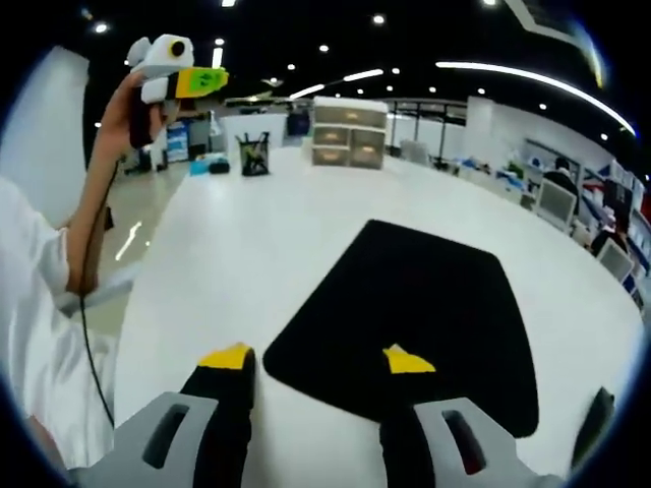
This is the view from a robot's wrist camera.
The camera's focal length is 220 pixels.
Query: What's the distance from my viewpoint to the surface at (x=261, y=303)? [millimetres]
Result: 161
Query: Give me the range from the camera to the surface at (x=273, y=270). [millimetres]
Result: 196
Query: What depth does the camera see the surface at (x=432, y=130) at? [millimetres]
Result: 4555
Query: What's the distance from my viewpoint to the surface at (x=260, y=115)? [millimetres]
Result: 1036
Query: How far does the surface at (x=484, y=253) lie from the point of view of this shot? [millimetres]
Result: 242
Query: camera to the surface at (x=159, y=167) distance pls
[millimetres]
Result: 5149
